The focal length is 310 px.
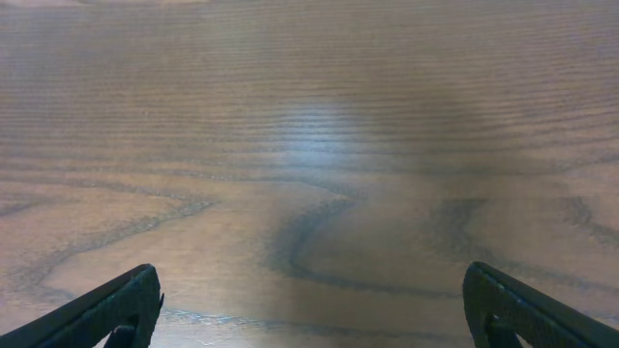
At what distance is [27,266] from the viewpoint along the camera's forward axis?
17.5 cm

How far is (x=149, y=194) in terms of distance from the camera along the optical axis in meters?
0.19

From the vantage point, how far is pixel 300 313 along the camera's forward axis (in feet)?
0.53

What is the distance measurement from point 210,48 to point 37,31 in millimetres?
148

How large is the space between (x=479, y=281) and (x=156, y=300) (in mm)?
95

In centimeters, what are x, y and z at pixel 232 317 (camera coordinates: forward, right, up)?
(16.1, -3.8, -7.5)

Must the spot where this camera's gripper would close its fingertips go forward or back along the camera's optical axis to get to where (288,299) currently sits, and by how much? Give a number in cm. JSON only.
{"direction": "forward", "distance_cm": 6.9}

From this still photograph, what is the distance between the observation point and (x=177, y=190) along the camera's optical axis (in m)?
0.19

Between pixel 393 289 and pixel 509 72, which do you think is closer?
pixel 393 289

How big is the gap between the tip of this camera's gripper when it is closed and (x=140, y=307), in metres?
0.05

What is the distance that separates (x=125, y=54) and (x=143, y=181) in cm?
11.3

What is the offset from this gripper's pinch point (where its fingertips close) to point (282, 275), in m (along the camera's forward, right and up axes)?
(0.074, -0.013, -0.021)

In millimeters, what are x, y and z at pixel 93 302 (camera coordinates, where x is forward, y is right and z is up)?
(72, -49, -30)

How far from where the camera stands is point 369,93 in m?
0.22

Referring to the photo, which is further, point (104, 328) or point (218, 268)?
point (218, 268)

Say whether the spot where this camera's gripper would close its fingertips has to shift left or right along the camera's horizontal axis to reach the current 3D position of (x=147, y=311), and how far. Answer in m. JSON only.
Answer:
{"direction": "left", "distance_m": 0.047}

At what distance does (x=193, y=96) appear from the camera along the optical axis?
220mm

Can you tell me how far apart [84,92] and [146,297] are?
200 mm

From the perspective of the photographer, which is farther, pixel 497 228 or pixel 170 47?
pixel 170 47

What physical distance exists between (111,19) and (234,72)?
12.4 cm

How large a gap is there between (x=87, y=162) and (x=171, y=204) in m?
0.07

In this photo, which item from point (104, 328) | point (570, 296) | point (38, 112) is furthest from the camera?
point (38, 112)

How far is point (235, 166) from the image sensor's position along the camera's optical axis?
19.7 cm

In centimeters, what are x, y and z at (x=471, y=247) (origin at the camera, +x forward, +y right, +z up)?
(17.1, 9.0, -4.1)

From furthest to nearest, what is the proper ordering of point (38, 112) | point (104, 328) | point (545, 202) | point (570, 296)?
1. point (38, 112)
2. point (545, 202)
3. point (570, 296)
4. point (104, 328)

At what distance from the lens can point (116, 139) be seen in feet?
0.68

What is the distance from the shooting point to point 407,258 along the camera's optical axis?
0.17 m
